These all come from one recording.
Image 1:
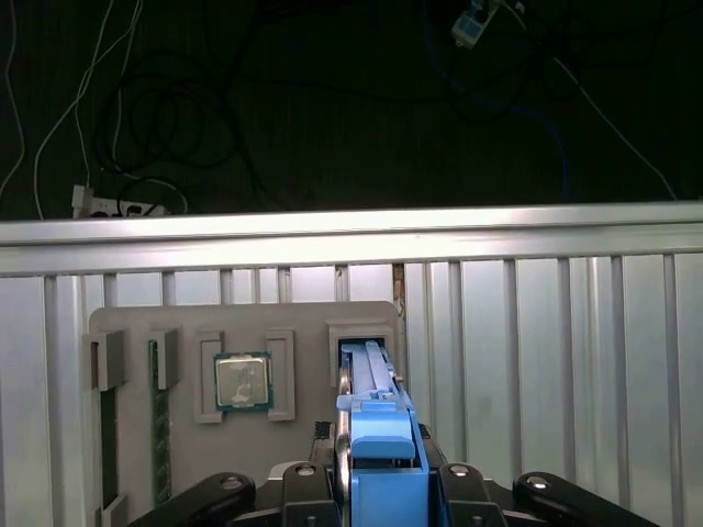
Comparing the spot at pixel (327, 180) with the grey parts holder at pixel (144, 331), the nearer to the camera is the grey parts holder at pixel (144, 331).
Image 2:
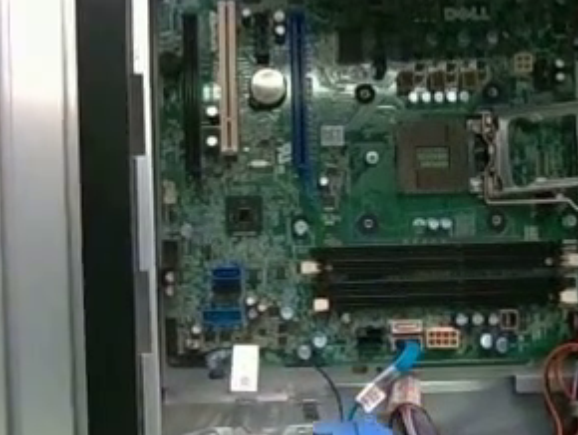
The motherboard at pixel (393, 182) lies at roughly 460 millimeters from the camera.
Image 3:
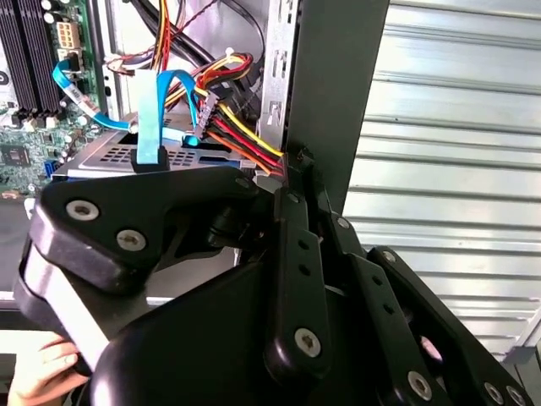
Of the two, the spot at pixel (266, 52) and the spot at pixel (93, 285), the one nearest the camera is the spot at pixel (93, 285).
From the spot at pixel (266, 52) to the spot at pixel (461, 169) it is 309 millimeters.
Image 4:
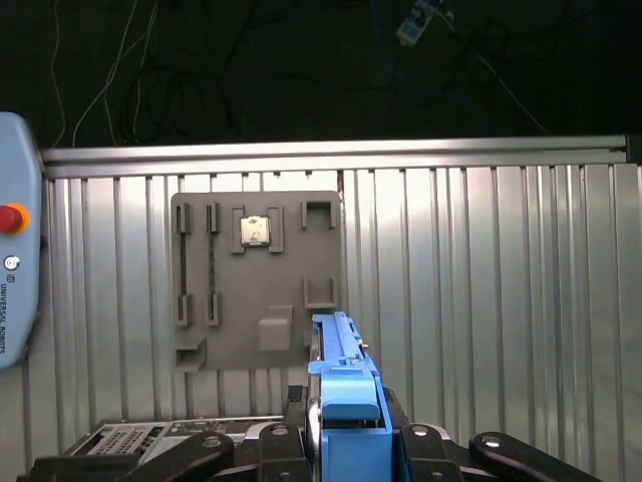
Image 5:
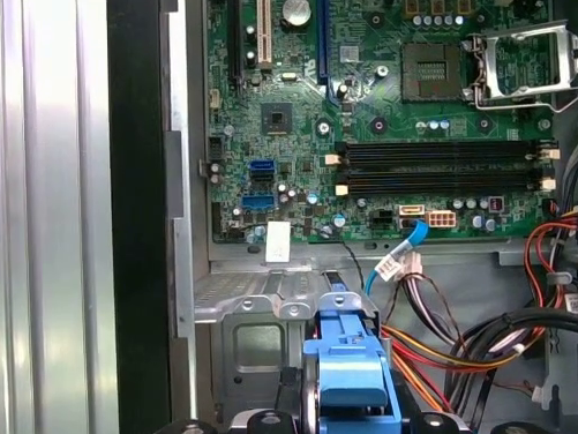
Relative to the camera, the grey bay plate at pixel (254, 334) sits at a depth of 337 millimeters.
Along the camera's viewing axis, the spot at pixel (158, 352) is 166 millimeters out.
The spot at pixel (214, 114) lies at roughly 318 millimeters from the camera.
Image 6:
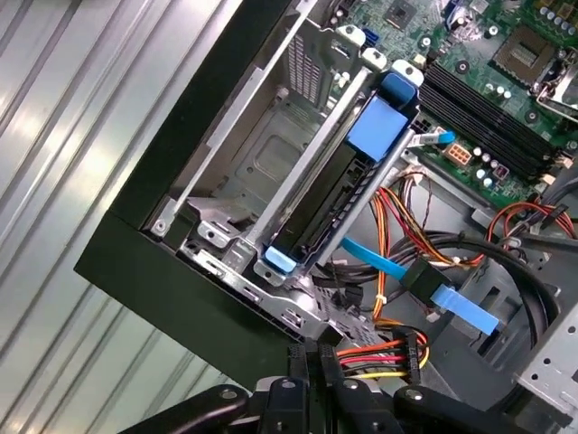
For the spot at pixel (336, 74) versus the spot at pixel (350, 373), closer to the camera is the spot at pixel (350, 373).
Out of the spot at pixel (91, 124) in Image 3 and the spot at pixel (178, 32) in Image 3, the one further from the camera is the spot at pixel (91, 124) in Image 3.
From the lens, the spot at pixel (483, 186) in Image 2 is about 457 millimeters away.
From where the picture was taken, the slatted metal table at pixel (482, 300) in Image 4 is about 504 millimeters away.
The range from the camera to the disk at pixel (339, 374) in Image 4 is 127 millimeters.
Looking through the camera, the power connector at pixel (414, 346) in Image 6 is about 165 millimeters away.
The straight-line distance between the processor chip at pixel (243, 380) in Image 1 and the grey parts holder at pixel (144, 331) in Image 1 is 76 millimeters.
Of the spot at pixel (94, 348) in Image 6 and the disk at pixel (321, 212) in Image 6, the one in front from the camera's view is the disk at pixel (321, 212) in Image 6.
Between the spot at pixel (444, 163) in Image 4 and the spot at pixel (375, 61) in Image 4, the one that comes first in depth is the spot at pixel (444, 163) in Image 4.
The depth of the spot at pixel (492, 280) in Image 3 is 451 millimeters.
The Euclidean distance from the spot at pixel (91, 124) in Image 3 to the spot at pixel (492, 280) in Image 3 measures 521 millimeters.
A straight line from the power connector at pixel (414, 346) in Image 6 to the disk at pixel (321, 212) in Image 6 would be 78 millimeters long.
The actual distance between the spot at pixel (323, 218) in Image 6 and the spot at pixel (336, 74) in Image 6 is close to 96 millimeters.
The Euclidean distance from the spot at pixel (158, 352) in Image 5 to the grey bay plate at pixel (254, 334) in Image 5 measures 177 millimeters.
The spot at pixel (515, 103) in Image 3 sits 332 millimeters from the camera.
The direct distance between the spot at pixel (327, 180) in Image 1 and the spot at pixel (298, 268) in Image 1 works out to 862 millimeters.
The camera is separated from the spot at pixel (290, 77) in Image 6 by 286 millimeters.
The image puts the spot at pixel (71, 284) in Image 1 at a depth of 295 millimeters.
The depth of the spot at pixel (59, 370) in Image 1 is 295 millimeters.
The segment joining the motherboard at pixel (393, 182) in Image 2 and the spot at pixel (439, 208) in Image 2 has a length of 31 millimeters.
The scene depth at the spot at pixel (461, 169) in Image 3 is 368 millimeters.
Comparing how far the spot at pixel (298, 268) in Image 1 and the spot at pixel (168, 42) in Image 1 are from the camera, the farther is the spot at pixel (168, 42) in Image 1.
